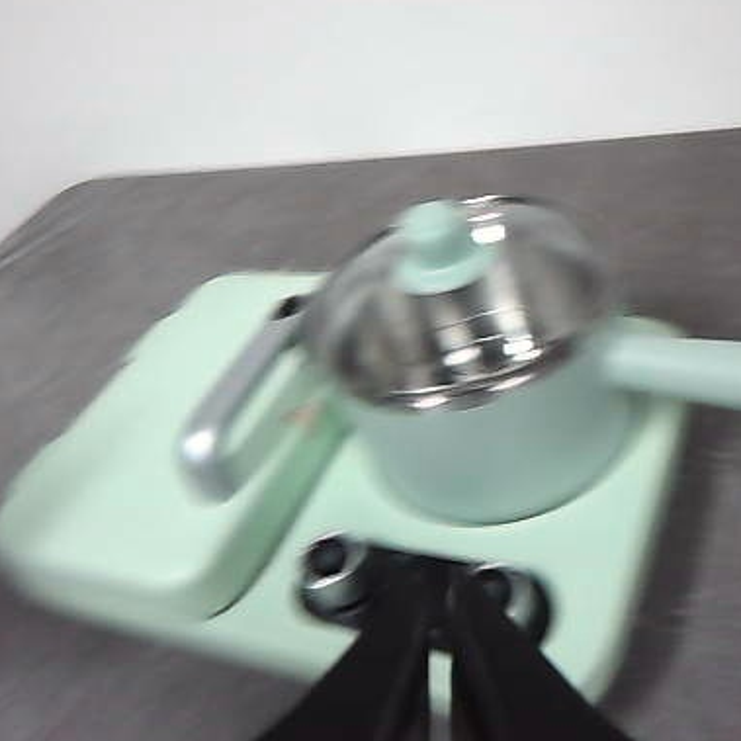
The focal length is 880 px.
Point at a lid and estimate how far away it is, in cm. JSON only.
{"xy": [474, 294], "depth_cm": 43.4}
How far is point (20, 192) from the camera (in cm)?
115.0
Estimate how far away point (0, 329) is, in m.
0.852
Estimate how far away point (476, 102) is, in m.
0.826
